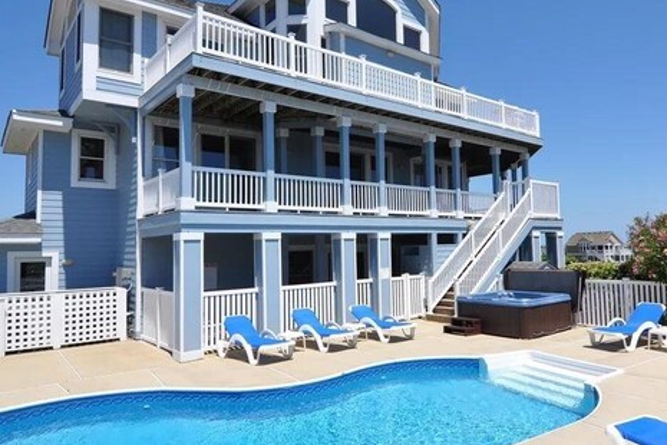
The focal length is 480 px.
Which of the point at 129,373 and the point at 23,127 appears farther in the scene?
the point at 23,127

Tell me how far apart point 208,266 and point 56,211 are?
13.8ft

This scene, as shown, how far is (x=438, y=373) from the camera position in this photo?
9333 mm

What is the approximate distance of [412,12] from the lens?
18.2 meters

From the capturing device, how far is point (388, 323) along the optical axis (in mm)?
11584

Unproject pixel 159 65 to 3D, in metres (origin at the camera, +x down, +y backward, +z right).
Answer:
(-3.91, -12.18, -4.26)

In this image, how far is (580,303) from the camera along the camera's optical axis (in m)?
12.8

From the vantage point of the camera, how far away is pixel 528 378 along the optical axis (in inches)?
341

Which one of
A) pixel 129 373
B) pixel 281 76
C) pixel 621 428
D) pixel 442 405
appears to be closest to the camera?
pixel 621 428

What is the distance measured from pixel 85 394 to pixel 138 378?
1.01 m

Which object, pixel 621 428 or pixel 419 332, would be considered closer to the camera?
pixel 621 428

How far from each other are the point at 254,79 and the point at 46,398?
290 inches

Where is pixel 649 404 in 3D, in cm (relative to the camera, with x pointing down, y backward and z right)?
(251, -624, 437)

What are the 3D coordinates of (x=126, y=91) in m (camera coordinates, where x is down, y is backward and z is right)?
(-3.46, -13.02, -5.38)

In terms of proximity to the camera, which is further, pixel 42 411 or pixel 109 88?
pixel 109 88

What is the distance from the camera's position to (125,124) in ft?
44.9

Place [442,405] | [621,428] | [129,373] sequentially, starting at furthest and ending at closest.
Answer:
[129,373] > [442,405] > [621,428]

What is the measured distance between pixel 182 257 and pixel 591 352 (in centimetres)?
884

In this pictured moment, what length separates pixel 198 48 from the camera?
33.9 ft

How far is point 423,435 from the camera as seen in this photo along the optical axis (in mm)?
6318

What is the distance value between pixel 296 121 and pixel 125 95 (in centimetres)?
456

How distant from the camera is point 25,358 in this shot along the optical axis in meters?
11.0

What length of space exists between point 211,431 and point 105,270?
9213mm
